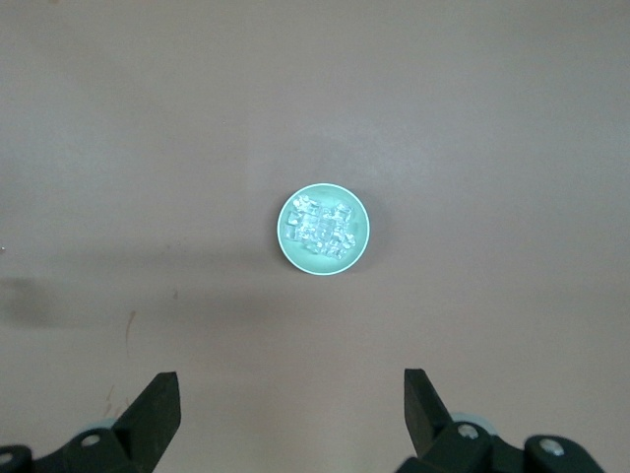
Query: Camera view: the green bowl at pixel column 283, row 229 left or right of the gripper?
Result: Left
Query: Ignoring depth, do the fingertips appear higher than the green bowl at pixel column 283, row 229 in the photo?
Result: No
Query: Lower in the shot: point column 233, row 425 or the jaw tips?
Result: Point column 233, row 425
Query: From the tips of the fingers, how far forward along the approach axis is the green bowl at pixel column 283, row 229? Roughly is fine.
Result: 42 centimeters
